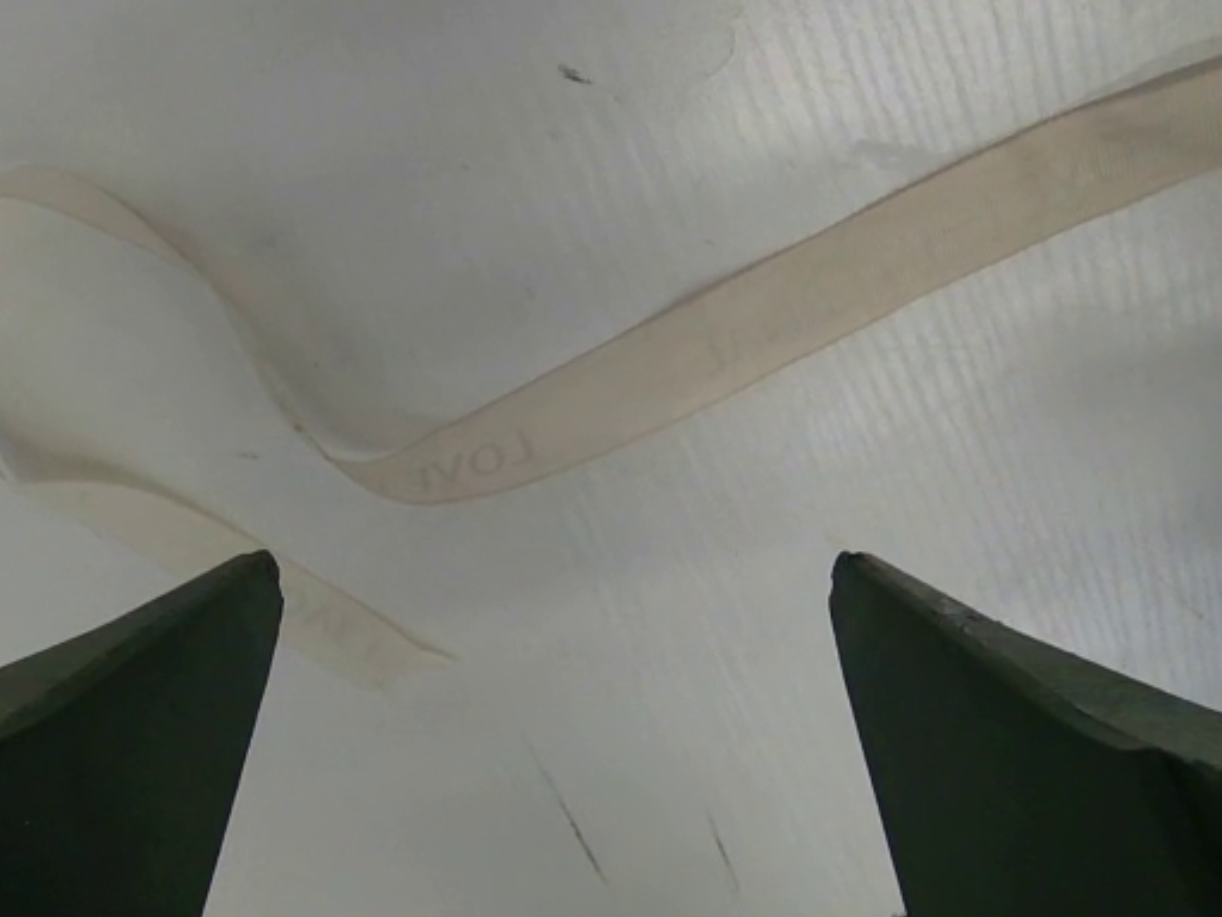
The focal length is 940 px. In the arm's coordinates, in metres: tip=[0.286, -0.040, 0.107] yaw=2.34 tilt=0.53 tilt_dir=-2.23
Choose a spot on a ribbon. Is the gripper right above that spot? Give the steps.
Ribbon: at (509, 452)
Where the gripper would land: (585, 402)
Gap right in the image ~ -0.020 m
Gap up in the image ~ -0.014 m
Image right, in the arm's axes = (cos(yaw), sin(yaw)) = (cos(2.34), sin(2.34)) = (-0.696, 0.718)
Image up, in the arm's axes = (-sin(yaw), cos(yaw)) = (-0.718, -0.696)
Move = gap right * image right + gap up * image up = -0.020 * (-0.696, 0.718) + (-0.014) * (-0.718, -0.696) = (0.024, -0.005) m
New position = tip + move = (0.286, -0.040) + (0.024, -0.005) = (0.310, -0.045) m
Length of the move = sqrt(0.024**2 + (-0.005)**2) = 0.025 m
Lined up (within 0.02 m)? 0.025 >= 0.02, so no
